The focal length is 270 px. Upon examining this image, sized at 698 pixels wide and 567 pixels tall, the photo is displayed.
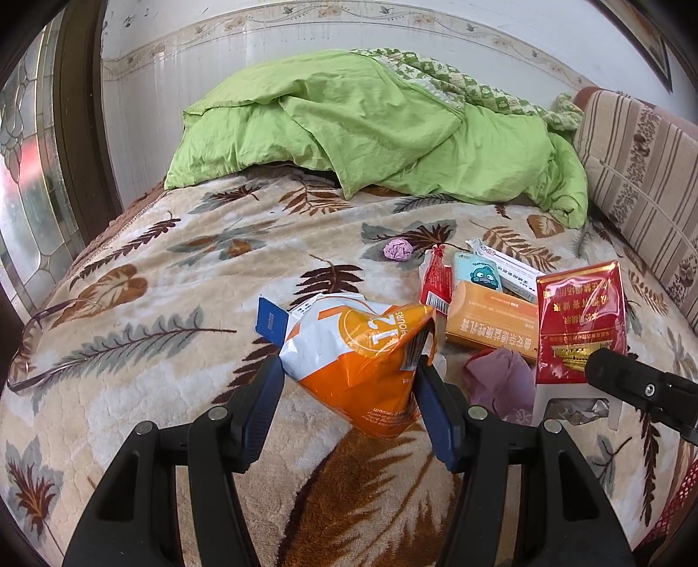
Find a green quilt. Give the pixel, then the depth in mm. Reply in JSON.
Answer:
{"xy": [375, 131], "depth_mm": 429}

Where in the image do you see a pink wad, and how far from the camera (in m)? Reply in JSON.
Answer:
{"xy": [398, 249], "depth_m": 0.310}

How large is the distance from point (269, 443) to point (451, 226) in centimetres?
39.0

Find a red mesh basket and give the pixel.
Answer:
(679,502)

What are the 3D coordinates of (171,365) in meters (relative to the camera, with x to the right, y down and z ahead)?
(-0.146, 0.062, 0.181)

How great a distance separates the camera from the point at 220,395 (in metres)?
0.168

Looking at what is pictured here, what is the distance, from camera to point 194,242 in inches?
13.23

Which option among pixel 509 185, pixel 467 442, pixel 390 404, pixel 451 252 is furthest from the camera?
pixel 509 185

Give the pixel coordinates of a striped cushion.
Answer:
(641, 175)

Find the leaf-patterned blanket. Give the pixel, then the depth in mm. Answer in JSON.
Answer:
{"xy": [144, 279], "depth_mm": 269}

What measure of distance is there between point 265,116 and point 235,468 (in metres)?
0.558

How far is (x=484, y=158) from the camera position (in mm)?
500

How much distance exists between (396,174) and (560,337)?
459mm

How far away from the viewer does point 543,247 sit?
1.223 feet

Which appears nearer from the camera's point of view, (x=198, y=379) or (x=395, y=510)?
(x=395, y=510)

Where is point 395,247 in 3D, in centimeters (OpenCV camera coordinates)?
(5.6, -5.1, 31.1)

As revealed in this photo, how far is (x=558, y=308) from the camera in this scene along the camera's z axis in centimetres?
11.5

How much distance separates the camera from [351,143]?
0.436 meters

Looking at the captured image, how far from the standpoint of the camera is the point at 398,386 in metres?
0.092

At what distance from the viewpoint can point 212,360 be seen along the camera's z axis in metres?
0.191

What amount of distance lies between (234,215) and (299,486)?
1.306 ft

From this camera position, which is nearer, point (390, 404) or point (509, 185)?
point (390, 404)
